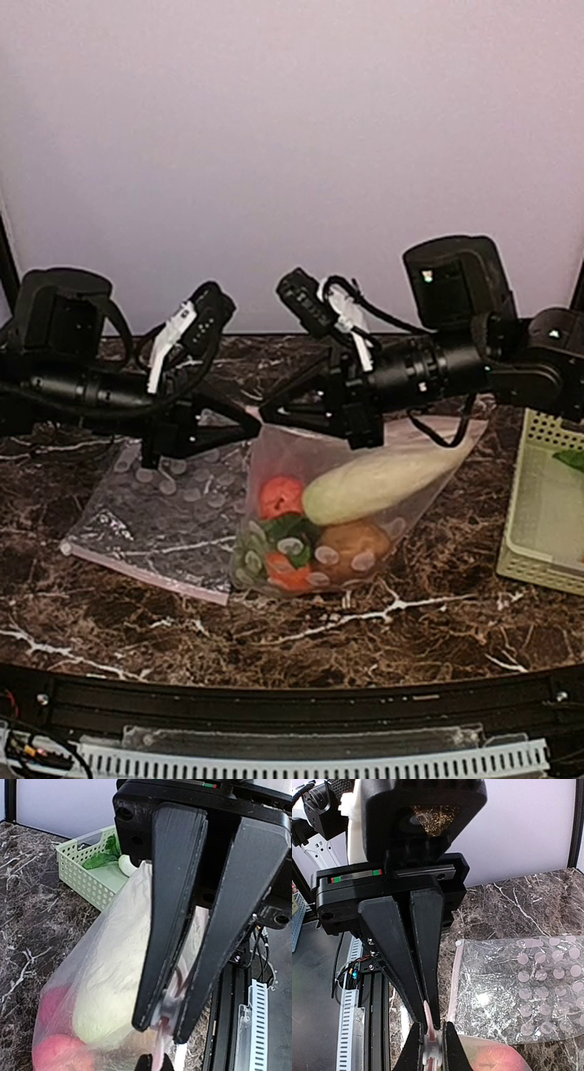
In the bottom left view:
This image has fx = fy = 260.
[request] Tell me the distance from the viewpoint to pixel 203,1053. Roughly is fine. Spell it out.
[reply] thirty-nine centimetres
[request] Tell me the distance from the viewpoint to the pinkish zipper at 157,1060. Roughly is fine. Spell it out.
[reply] eight centimetres
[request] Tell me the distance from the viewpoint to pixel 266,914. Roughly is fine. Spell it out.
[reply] twelve centimetres
